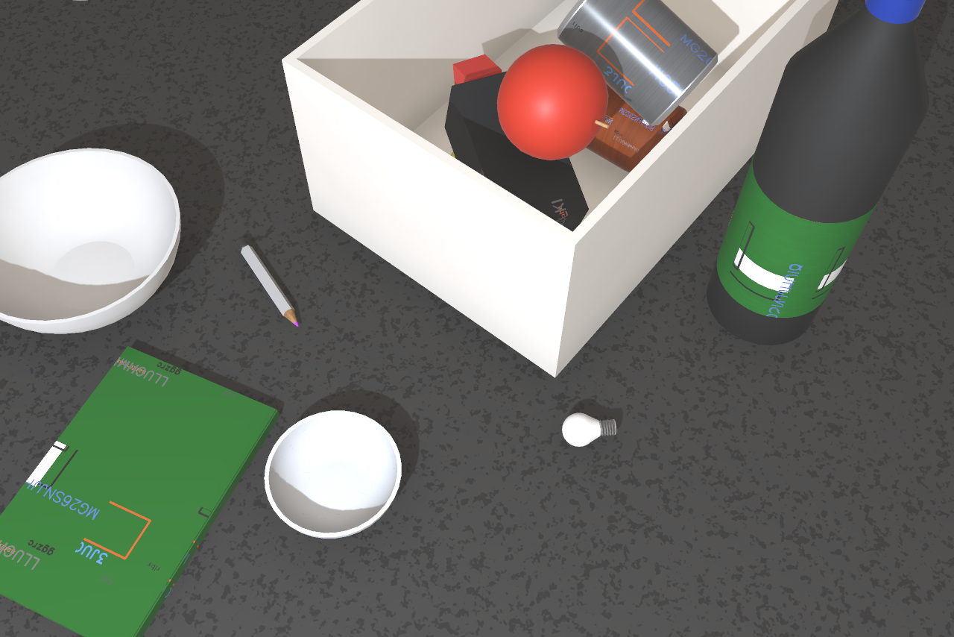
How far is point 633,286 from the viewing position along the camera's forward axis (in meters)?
0.796

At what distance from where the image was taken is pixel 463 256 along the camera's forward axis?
2.369 feet

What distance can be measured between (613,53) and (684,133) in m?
0.114

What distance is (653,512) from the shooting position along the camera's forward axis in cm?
69.8

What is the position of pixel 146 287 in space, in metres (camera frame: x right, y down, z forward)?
(-0.247, -0.023, 0.730)

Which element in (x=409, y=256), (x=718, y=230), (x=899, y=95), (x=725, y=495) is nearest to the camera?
(x=899, y=95)

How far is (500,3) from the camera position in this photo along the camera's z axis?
2.918ft

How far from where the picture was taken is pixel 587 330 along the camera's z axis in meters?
0.757

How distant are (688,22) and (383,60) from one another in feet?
1.039

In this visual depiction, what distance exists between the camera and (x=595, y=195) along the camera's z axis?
2.794ft

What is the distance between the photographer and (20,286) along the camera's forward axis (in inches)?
30.87

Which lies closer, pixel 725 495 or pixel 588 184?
pixel 725 495

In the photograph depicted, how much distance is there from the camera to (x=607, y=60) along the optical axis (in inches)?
29.65

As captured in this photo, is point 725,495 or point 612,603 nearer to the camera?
point 612,603

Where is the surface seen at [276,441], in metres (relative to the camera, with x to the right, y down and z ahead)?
(-0.149, 0.091, 0.726)

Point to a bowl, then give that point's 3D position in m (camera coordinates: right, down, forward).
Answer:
(83, 239), at (-0.329, -0.066, 0.819)

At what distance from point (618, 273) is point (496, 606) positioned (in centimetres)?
25.8

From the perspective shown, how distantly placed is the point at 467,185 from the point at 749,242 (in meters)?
0.208
